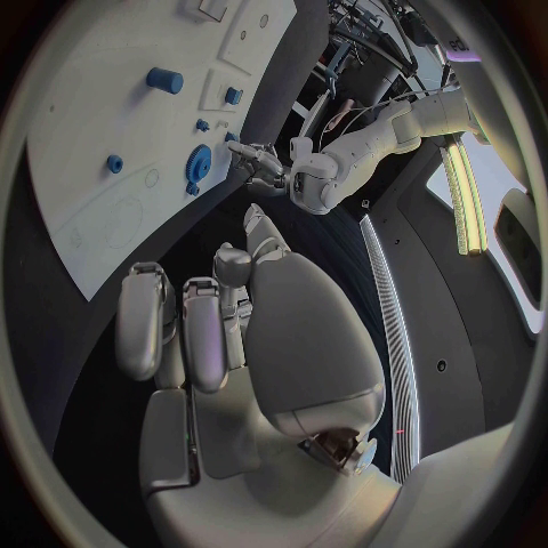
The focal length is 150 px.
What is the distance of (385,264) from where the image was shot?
1.752 m

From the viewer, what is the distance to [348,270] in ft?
4.993

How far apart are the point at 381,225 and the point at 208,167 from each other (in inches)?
112.76

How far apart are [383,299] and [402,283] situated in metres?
0.280

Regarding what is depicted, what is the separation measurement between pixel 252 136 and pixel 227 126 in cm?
20.4

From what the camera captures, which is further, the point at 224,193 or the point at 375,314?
the point at 375,314

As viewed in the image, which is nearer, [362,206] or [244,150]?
[244,150]

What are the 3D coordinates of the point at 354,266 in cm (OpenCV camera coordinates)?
(99.6, -7.1, 165.2)

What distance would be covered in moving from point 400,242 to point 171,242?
96.24 inches

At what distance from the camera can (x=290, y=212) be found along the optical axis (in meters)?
1.400

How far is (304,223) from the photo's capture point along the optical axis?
144.6 centimetres

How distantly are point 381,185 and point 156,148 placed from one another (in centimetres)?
361.9

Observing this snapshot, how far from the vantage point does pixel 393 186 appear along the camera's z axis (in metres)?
2.298

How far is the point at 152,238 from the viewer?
0.236 m

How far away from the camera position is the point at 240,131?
1.041ft

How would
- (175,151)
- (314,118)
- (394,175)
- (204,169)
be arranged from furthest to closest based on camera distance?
(394,175) > (314,118) > (204,169) > (175,151)

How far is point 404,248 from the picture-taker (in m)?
1.541

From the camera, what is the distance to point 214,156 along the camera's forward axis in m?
0.282

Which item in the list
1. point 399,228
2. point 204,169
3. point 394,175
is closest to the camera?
point 204,169

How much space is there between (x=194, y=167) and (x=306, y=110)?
66.32 inches

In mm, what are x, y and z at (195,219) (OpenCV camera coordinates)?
(-199, -117, 378)

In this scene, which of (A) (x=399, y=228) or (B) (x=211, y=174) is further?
(A) (x=399, y=228)

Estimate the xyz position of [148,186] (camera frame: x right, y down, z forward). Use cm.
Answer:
(-16.8, -9.8, 16.3)
